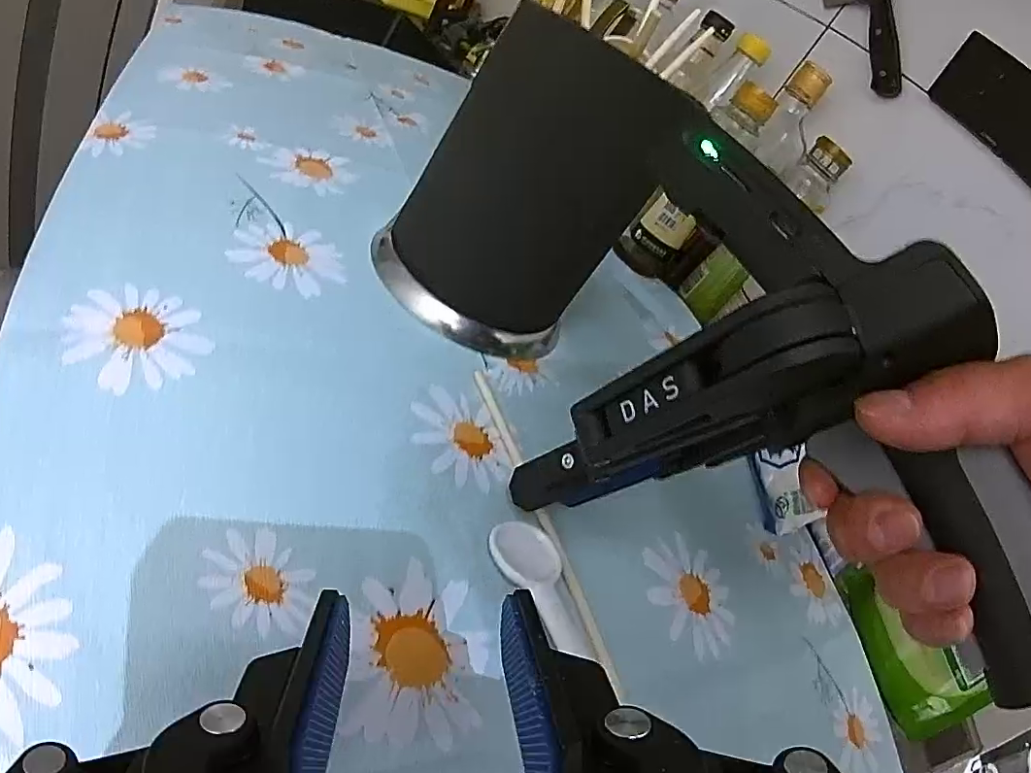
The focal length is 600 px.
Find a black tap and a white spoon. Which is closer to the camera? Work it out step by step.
Black tap: pixel (439, 10), depth ~ 84.0 cm
White spoon: pixel (525, 554), depth ~ 23.0 cm
Comparison: 23.0 < 84.0
Answer: white spoon
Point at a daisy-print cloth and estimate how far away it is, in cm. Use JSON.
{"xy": [213, 421], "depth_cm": 20.7}
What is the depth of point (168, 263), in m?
0.245
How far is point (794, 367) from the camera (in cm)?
12.0
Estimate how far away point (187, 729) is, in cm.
7.4
